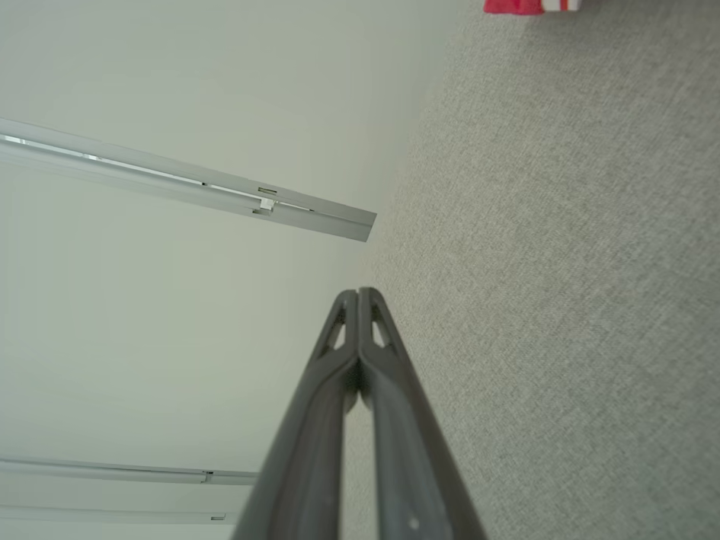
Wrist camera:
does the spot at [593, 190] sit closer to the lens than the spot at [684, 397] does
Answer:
no
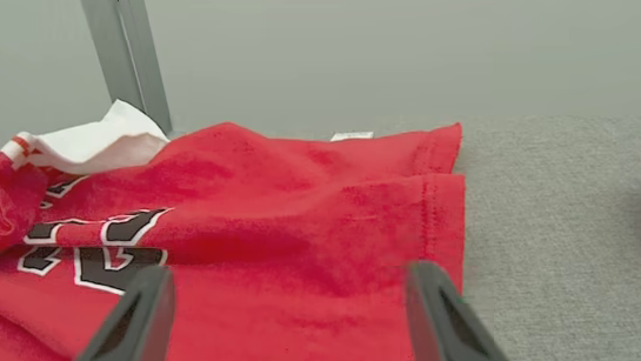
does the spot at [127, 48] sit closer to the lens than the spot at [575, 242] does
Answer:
no
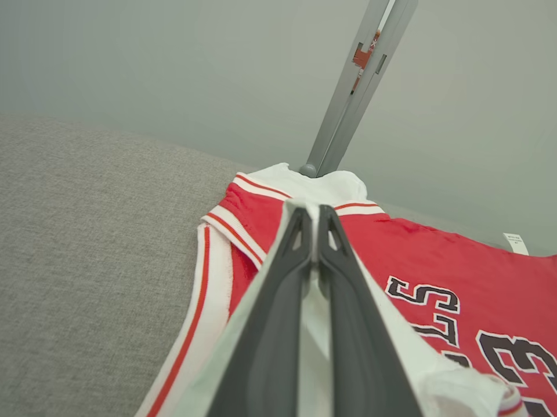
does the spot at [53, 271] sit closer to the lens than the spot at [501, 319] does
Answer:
yes
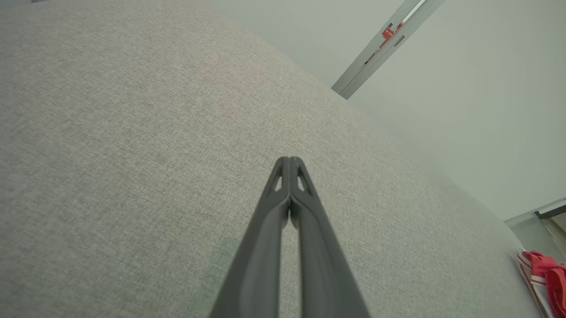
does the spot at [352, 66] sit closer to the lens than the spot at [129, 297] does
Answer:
no
